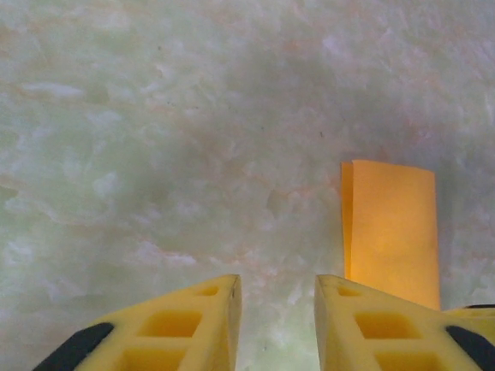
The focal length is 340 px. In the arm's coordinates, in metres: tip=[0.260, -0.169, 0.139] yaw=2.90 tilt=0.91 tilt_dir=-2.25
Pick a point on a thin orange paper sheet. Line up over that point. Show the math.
Thin orange paper sheet: at (387, 199)
Spot straight below the gripper: (177, 265)
Error right in the image ≈ 0.168 m
Error up in the image ≈ 0.055 m
Image right, in the arm's axes = (cos(yaw), sin(yaw)) = (cos(2.90), sin(2.90)) = (-0.971, 0.239)
Image up, in the arm's axes = (-sin(yaw), cos(yaw)) = (-0.239, -0.971)
Move = error right · image right + error up · image up = 0.168 · (-0.971, 0.239) + 0.055 · (-0.239, -0.971) = (-0.176, -0.013) m
New position = tip + move = (0.260, -0.169) + (-0.176, -0.013) = (0.084, -0.182) m
Length of the move = √((-0.176)² + (-0.013)²) = 0.176 m
Already lined up (within 0.02 m)? 0.176 ≥ 0.02, so no
